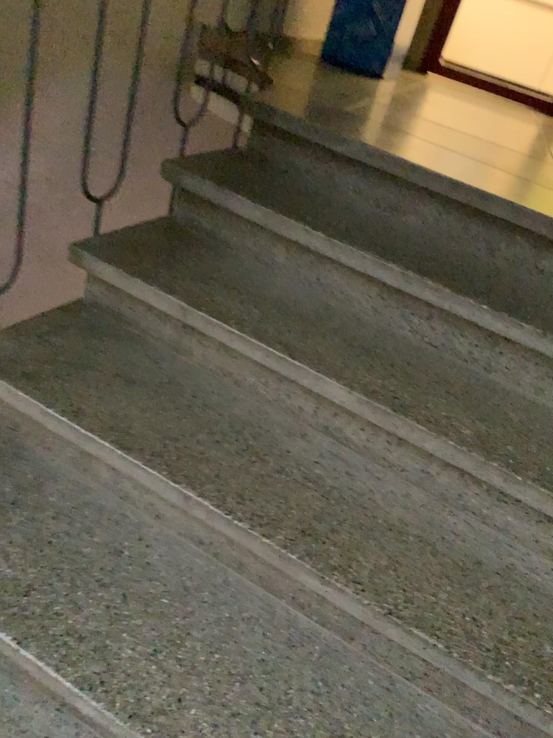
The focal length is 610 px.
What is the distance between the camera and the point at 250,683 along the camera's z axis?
1.00 meters

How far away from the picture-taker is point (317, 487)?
47.0 inches

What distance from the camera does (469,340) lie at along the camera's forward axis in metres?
1.44

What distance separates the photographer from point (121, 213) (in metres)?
2.36

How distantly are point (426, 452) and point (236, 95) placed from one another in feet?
3.98

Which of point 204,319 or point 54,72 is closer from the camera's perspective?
point 204,319

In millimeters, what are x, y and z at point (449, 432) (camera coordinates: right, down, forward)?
(334, 137, 1181)

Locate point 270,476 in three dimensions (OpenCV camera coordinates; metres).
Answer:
(-0.01, 0.22, 1.19)

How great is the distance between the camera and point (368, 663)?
108cm

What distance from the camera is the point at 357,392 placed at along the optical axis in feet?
4.02

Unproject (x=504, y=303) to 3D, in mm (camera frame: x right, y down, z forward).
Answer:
(529, -135, 1422)

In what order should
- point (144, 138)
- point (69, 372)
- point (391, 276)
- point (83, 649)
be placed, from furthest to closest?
point (144, 138), point (391, 276), point (69, 372), point (83, 649)

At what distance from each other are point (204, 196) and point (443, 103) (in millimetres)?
1923

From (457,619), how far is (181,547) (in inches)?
20.4

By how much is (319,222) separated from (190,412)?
62cm

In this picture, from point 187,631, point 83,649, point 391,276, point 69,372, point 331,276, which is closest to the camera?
point 83,649

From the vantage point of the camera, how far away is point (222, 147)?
2.23 meters

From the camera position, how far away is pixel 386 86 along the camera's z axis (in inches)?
115

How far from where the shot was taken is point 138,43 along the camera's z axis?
200 cm

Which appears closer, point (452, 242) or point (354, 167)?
point (452, 242)

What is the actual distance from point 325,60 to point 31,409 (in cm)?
277

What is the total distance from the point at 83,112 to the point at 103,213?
606 millimetres
